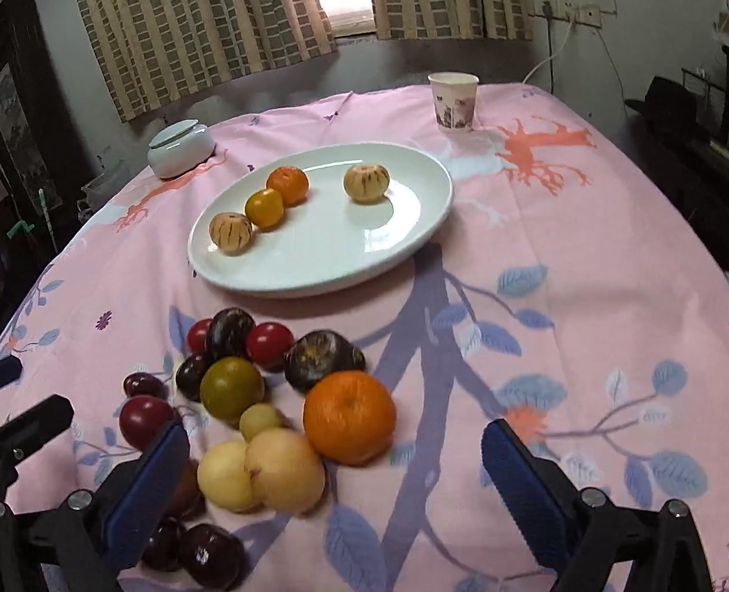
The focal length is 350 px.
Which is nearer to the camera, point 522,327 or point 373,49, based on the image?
point 522,327

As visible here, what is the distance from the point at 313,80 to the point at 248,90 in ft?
0.80

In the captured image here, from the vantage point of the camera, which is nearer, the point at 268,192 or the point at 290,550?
the point at 290,550

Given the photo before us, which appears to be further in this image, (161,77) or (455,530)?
(161,77)

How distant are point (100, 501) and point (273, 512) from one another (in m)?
0.12

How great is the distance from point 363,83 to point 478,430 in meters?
1.19

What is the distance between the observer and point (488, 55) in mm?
915

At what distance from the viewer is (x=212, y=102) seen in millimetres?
1121

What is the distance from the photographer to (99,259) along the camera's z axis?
1.333 feet

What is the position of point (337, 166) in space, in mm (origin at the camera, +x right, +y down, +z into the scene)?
(-29, -152, 397)

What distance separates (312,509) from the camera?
6.14 inches

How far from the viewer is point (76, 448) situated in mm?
192

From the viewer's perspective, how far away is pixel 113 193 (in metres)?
0.98

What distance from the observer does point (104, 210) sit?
531 millimetres

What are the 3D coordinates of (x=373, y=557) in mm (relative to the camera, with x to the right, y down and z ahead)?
(7, 123, 134)

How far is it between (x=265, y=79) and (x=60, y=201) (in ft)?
3.76

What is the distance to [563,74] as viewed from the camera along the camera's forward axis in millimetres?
881

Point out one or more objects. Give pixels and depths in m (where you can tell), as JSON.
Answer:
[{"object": "patterned paper cup", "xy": [453, 100], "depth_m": 0.424}, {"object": "white oval plate", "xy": [399, 236]}, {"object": "green-yellow fruit", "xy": [232, 388], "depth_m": 0.183}, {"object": "pale lidded ceramic jar", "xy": [181, 150], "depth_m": 0.548}]
